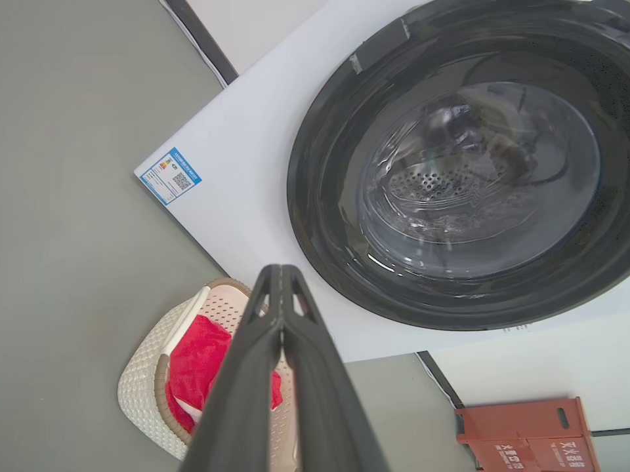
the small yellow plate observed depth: not in view
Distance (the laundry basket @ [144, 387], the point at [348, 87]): 43.2 centimeters
